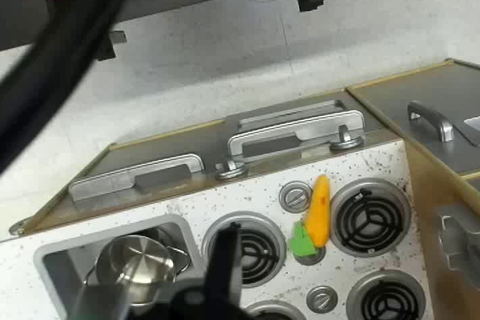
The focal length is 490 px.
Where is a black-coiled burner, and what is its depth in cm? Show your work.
Location: (389, 302)
Edges: (361, 308), (420, 308)
Size in pixels = 420 - 361 = 59 px
Real size ≈ 9.8 cm
Depth = focal length × real size / size in pixels = 490 × 9.8 / 59 = 81.4 cm
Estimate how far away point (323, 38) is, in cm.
122.9
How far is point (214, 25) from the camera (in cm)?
120.8
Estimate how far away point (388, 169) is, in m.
0.753
